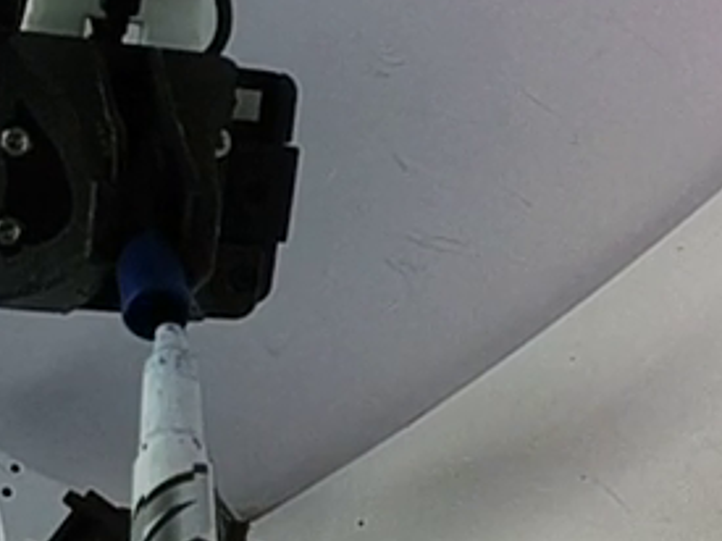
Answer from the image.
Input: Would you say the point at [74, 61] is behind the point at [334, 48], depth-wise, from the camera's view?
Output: no
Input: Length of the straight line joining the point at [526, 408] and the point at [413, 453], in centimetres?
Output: 9.2cm
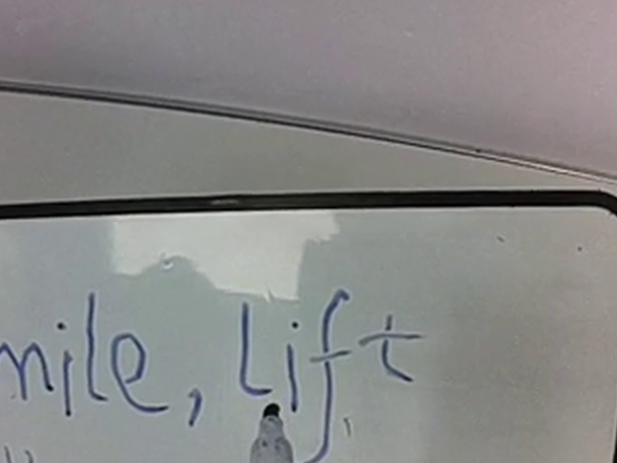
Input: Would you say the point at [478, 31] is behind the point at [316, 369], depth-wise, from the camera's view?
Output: yes
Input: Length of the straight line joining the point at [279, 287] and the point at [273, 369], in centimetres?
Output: 3.0cm
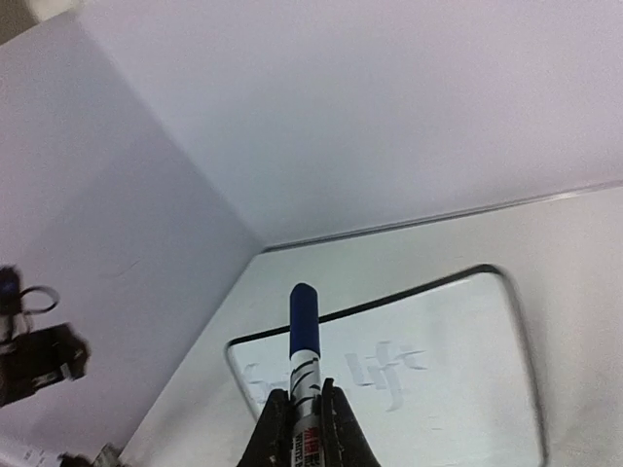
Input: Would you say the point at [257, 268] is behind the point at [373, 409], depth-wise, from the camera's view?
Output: yes
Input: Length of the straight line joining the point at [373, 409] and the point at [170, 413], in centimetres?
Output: 57.7cm
